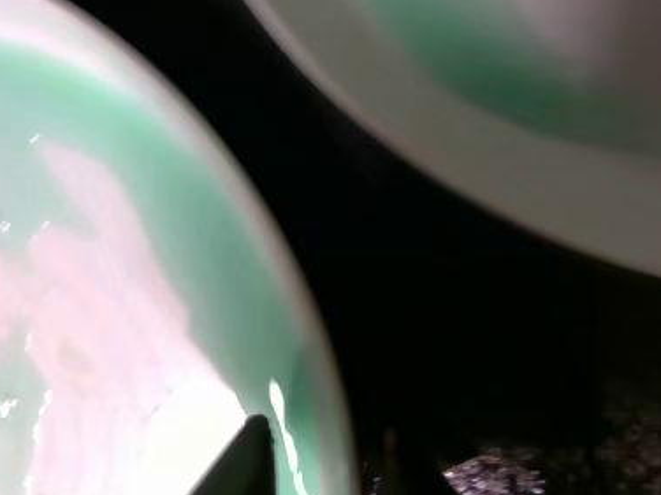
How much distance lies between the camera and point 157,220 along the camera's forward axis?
10.8 centimetres

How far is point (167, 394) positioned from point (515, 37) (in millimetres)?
89

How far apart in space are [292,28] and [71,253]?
0.063 m

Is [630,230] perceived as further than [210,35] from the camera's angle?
No

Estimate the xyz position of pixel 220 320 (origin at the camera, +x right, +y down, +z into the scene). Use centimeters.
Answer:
(-2.1, 1.4, 10.7)

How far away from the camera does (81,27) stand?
10.7 centimetres

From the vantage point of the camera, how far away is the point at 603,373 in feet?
0.309

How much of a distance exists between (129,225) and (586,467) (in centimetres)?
9.3

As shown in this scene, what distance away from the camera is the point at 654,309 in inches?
3.59

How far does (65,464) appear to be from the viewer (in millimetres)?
120

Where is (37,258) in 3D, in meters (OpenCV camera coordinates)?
(-0.061, 0.002, 0.117)

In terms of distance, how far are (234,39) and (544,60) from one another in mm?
54

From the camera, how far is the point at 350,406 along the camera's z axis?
108 mm

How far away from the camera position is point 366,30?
0.304ft

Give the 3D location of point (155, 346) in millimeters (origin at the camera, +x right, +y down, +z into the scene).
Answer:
(-35, 20, 111)

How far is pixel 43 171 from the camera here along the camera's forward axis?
11.4 cm

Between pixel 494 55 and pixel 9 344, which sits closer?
pixel 494 55

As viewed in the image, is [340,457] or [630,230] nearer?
[630,230]

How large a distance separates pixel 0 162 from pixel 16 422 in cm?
5.7

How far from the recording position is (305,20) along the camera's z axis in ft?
0.306
